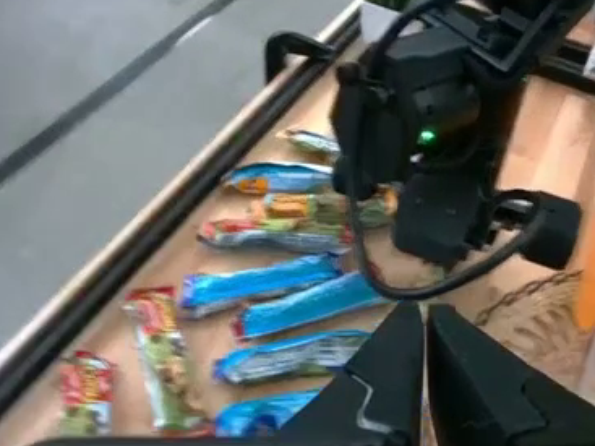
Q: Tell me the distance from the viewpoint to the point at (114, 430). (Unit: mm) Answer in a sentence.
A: It's 382 mm away.
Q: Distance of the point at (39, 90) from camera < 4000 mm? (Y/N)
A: Y.
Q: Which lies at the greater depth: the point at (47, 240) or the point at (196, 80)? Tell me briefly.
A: the point at (196, 80)
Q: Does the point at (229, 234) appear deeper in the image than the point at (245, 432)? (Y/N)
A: Y.
